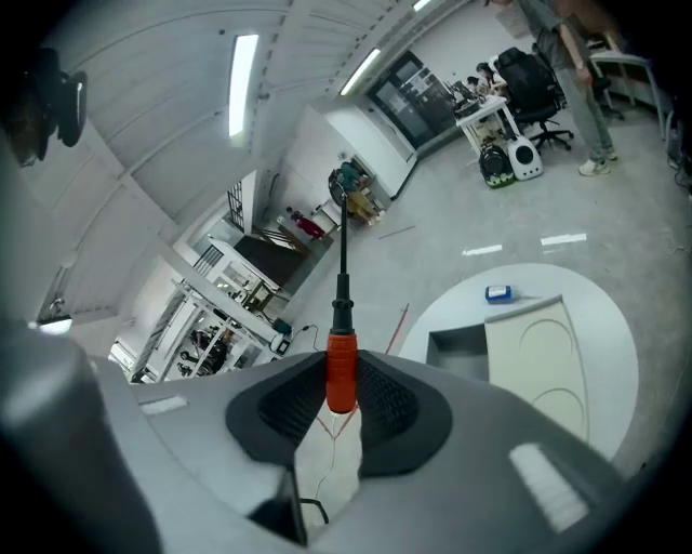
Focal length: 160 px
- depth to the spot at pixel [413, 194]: 2.7 m
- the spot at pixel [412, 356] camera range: 0.4 m
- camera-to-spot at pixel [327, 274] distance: 3.3 m
